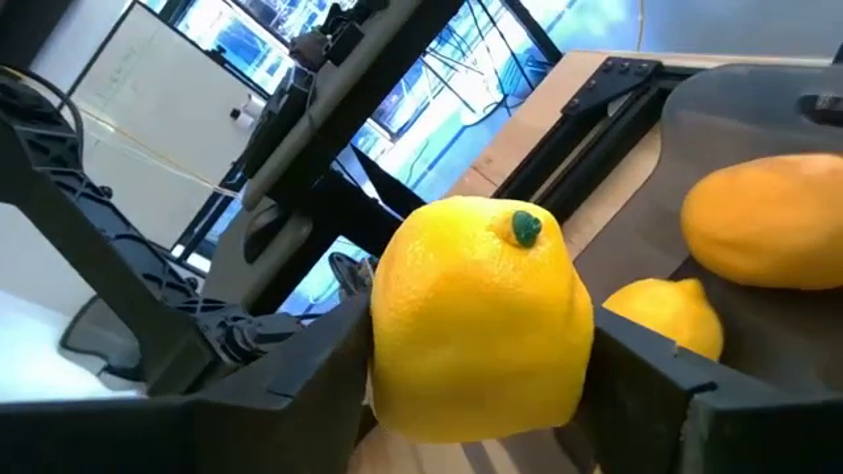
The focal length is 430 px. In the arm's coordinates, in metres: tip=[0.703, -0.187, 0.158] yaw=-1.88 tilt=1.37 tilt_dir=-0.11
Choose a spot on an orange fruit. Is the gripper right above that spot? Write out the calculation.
Orange fruit: pixel (772, 216)
Spot straight below the gripper: (472, 311)
Gap right in the picture: about 0.079 m
Gap up in the picture: about 0.060 m
Picture right, in the arm's axes = (cos(yaw), sin(yaw)) = (cos(-1.88), sin(-1.88)) = (-0.304, -0.953)
Picture up, in the arm's axes = (-sin(yaw), cos(yaw)) = (0.953, -0.304)
Move = gap right * picture right + gap up * picture up = 0.079 * (-0.304, -0.953) + 0.060 * (0.953, -0.304) = (0.033, -0.094) m
Target = tip + move = (0.703, -0.187) + (0.033, -0.094) = (0.736, -0.281) m
Distance to move = sqrt(0.033^2 + (-0.094)^2) = 0.100 m
Lined up (within 0.02 m)? 0.100 >= 0.02, so no
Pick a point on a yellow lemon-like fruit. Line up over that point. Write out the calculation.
Yellow lemon-like fruit: pixel (476, 316)
Spot straight below the gripper: (472, 311)
Gap right in the picture: about 0.013 m
Gap up in the picture: about -0.022 m
Picture right, in the arm's axes = (cos(yaw), sin(yaw)) = (cos(-1.88), sin(-1.88)) = (-0.304, -0.953)
Picture up, in the arm's axes = (-sin(yaw), cos(yaw)) = (0.953, -0.304)
Move = gap right * picture right + gap up * picture up = 0.013 * (-0.304, -0.953) + (-0.022) * (0.953, -0.304) = (-0.025, -0.006) m
Target = tip + move = (0.703, -0.187) + (-0.025, -0.006) = (0.678, -0.193) m
Distance to move = sqrt((-0.025)^2 + (-0.006)^2) = 0.026 m
Lined up to begin with (within 0.02 m)? 0.026 >= 0.02, so no
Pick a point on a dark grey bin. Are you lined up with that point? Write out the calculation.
Dark grey bin: pixel (751, 119)
Spot straight below the gripper: (472, 311)
Gap right in the picture: about 0.103 m
Gap up in the picture: about 0.116 m
Picture right, in the arm's axes = (cos(yaw), sin(yaw)) = (cos(-1.88), sin(-1.88)) = (-0.304, -0.953)
Picture up, in the arm's axes = (-sin(yaw), cos(yaw)) = (0.953, -0.304)
Move = gap right * picture right + gap up * picture up = 0.103 * (-0.304, -0.953) + 0.116 * (0.953, -0.304) = (0.079, -0.133) m
Target = tip + move = (0.703, -0.187) + (0.079, -0.133) = (0.782, -0.320) m
Distance to move = sqrt(0.079^2 + (-0.133)^2) = 0.155 m
Lined up (within 0.02 m)? 0.155 >= 0.02, so no
